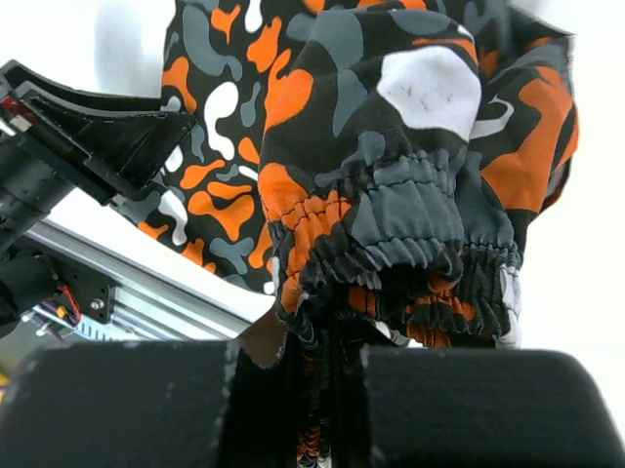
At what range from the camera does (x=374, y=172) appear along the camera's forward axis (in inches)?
3.98

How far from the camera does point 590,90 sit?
261 mm

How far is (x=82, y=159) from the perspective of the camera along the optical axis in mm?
272

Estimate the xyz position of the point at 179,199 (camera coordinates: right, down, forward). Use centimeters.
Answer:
(-12.2, -4.0, 34.3)

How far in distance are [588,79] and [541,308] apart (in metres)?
0.187

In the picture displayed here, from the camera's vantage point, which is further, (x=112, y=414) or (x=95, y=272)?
(x=95, y=272)

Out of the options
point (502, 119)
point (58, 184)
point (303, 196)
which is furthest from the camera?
point (58, 184)

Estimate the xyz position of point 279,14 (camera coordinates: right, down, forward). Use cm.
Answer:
(-2.4, -15.9, 25.9)

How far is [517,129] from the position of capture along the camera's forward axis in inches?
5.98

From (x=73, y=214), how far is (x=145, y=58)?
22.2 cm

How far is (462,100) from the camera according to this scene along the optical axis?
12.5 cm

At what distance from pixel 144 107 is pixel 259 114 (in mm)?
109

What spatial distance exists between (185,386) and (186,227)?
0.334 m

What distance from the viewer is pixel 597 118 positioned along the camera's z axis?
0.266 metres

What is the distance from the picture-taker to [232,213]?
338 mm

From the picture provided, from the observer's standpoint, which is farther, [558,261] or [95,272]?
[95,272]

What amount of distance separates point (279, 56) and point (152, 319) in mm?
357

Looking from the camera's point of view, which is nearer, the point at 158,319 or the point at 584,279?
the point at 584,279

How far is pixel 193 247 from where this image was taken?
1.155 ft

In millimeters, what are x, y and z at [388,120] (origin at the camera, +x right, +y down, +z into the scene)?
(21, -36, 110)

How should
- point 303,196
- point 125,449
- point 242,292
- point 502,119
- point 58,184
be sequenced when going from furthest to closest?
1. point 242,292
2. point 58,184
3. point 502,119
4. point 303,196
5. point 125,449

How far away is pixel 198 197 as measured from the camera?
0.341 meters

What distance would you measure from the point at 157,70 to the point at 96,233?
0.221m
